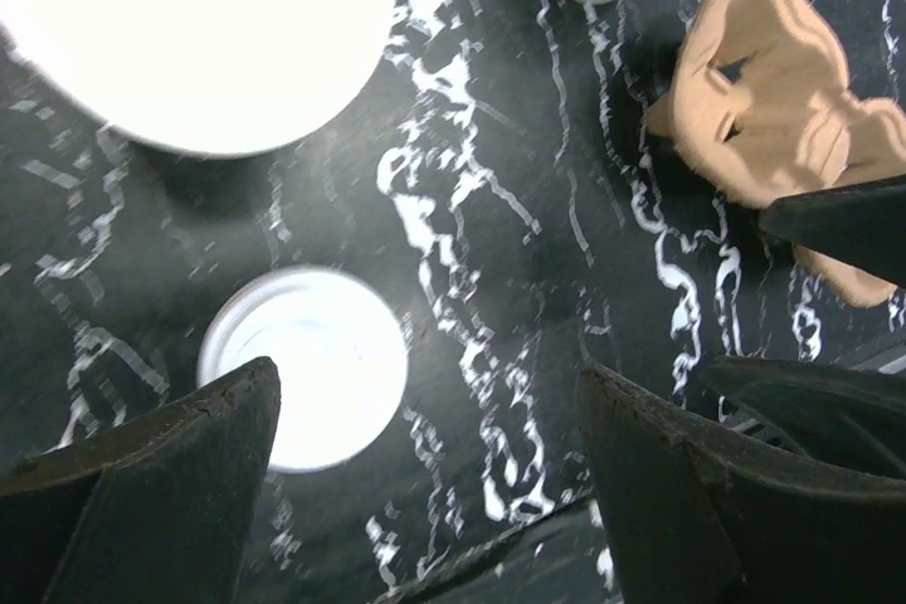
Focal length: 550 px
The axial distance from the jaws to the white plastic lid at <308, 320> is 66 mm.
The left-right offset of the white plastic lid at <308, 320> with respect to the end effector is 52 mm left.
